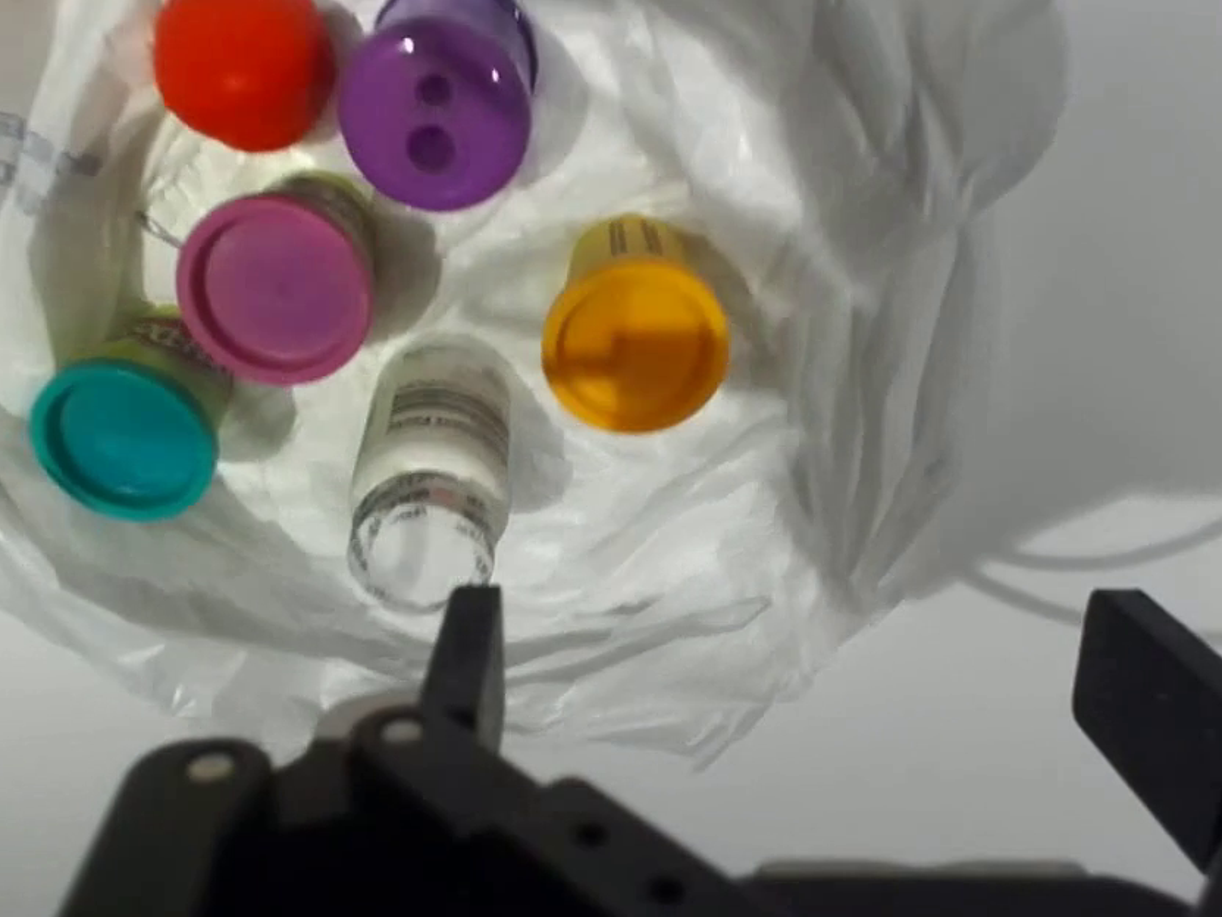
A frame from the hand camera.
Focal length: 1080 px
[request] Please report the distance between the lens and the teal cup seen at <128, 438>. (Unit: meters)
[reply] approx. 0.307 meters
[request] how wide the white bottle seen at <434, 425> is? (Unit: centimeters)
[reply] approx. 4.2 centimeters
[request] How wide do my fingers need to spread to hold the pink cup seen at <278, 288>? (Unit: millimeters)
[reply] approx. 50 millimeters
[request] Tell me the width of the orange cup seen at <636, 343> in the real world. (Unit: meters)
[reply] approx. 0.051 meters
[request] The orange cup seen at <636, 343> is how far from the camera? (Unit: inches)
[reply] approx. 11.7 inches
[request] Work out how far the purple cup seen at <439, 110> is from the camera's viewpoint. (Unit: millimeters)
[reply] approx. 251 millimeters
